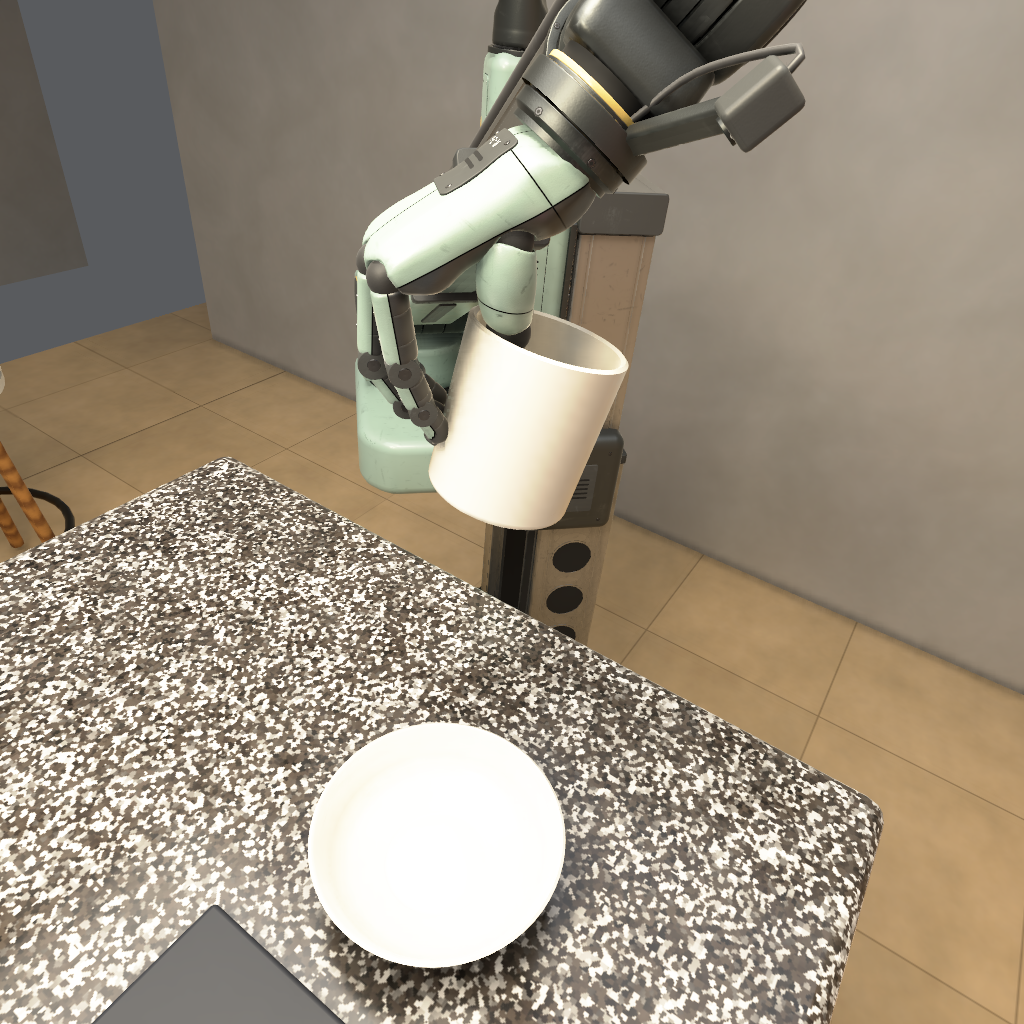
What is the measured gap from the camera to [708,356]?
2.076 meters

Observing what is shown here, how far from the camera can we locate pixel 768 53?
10.28 inches

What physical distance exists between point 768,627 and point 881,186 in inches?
47.17

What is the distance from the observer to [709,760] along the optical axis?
2.048 feet

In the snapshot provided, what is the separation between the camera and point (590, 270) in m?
0.913

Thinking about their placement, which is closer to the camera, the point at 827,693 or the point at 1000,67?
the point at 1000,67

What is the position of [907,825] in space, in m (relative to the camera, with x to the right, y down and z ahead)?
(0.907, 0.719, 1.658)

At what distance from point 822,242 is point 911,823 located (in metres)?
1.392

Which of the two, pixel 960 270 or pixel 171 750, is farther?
pixel 960 270

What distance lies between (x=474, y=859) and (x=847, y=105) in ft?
5.822

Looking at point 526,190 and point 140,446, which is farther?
point 140,446

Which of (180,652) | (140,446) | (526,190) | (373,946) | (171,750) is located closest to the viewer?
(526,190)

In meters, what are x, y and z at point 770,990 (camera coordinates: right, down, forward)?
(0.173, 0.319, 0.482)

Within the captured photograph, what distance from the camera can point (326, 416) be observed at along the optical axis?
2940 mm

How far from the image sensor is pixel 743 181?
1.812m

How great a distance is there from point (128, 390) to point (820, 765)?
2864 mm

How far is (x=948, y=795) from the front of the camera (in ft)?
5.680

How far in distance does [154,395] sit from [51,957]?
2867 millimetres

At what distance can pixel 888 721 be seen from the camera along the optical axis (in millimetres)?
1898

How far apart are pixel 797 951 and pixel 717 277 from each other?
5.804ft

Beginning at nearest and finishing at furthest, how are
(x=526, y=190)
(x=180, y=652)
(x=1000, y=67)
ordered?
(x=526, y=190) < (x=180, y=652) < (x=1000, y=67)

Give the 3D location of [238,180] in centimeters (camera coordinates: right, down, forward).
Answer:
(-107.5, -130.3, 284.0)

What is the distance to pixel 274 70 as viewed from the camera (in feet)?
8.164
